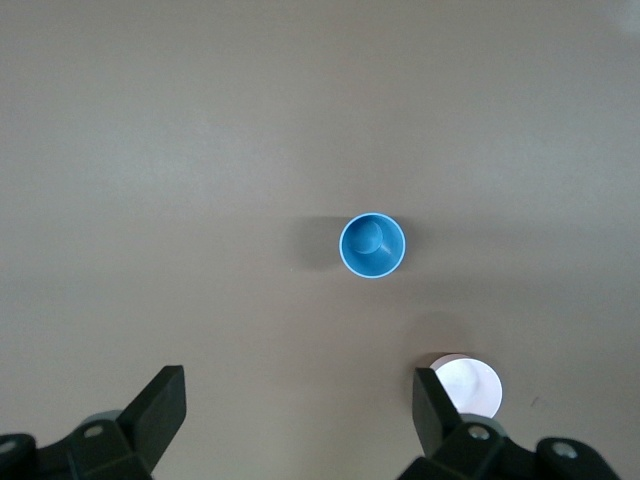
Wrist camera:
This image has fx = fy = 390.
the point at <312, 369> depth estimate (inches): 24.8
measured distance the point at <80, 24> to the point at <451, 161> (inches): 22.8
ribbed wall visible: No
cup (x, y): <372, 246>
